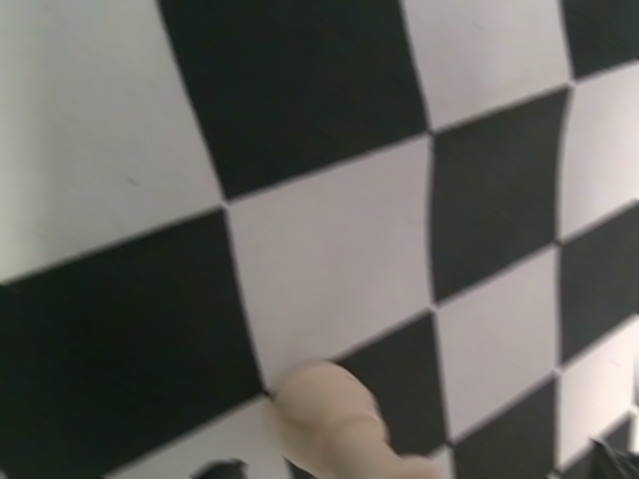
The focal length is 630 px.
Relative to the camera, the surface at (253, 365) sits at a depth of 0.11 m.
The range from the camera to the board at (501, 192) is 0.12 m.
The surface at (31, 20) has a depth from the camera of 0.08 m.
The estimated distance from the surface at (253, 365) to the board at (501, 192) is 0.06 m.
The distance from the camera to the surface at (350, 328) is 0.11 m.
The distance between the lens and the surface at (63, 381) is 0.09 m.
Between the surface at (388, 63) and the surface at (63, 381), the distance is 0.07 m.
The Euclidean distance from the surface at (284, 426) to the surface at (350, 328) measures 0.02 m.
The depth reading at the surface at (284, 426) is 0.11 m.
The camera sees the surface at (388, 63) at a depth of 0.10 m.
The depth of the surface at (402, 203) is 0.11 m.
